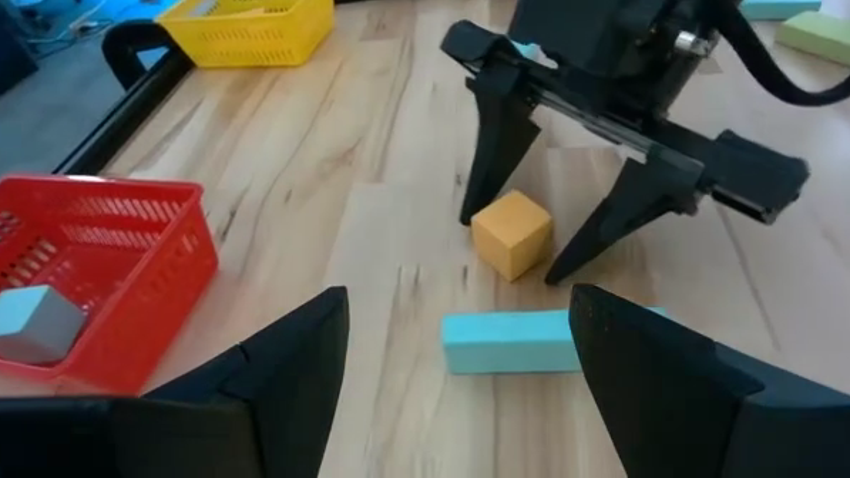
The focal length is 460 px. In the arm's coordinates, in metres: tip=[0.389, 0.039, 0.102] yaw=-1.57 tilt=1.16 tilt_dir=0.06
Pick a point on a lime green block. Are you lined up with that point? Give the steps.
Lime green block: pixel (827, 36)
Where the gripper would land if lowered vertically: (482, 469)
Gap right in the picture ≈ 0.275 m
Gap up in the picture ≈ 0.263 m
Picture right, in the arm's axes = (cos(yaw), sin(yaw)) = (cos(-1.57), sin(-1.57)) = (0.001, -1.000)
Picture up, in the arm's axes = (-sin(yaw), cos(yaw)) = (1.000, 0.001)
Move = gap right · picture right + gap up · picture up = 0.275 · (0.001, -1.000) + 0.263 · (1.000, 0.001) = (0.263, -0.275) m
Goal = tip + move = (0.389, 0.039) + (0.263, -0.275) = (0.652, -0.236) m
Distance to move = √(0.263² + (-0.275)²) = 0.381 m
Lined up (within 0.02 m)? 0.381 ≥ 0.02, so no
